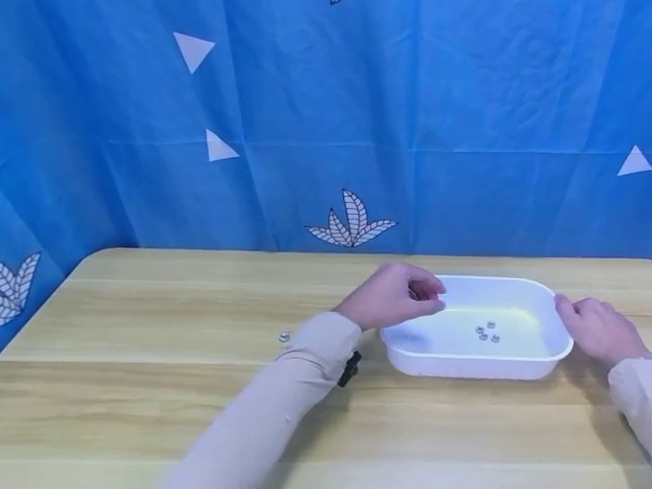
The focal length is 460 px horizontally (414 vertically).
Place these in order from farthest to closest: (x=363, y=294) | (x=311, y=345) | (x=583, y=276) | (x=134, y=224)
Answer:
(x=134, y=224) > (x=583, y=276) > (x=363, y=294) > (x=311, y=345)

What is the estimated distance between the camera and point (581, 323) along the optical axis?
1.744 ft

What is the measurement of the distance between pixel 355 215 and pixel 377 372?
0.959ft

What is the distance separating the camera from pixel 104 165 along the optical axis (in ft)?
2.54

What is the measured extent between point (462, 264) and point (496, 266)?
2.20 inches

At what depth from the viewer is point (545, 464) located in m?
0.46

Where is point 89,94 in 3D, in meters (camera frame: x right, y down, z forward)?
(-0.315, -0.223, 0.700)

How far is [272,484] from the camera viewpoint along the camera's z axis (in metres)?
0.48

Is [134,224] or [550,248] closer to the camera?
[550,248]

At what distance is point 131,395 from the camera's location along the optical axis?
58.6cm

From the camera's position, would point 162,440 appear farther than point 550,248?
No

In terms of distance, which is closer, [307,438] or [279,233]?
[307,438]

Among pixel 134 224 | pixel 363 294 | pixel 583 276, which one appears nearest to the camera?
pixel 363 294

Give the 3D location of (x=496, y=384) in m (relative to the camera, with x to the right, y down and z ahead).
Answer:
(0.217, 0.199, 0.562)

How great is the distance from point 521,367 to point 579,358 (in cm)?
9.6

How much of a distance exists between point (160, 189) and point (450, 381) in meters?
0.55

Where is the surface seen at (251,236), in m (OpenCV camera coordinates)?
(-0.125, -0.014, 0.828)

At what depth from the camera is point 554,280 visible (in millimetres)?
722

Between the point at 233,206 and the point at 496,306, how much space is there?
1.494ft

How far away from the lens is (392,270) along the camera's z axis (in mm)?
529

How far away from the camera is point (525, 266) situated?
74.7cm

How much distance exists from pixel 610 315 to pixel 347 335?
1.095 ft

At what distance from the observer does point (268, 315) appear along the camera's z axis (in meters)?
0.67
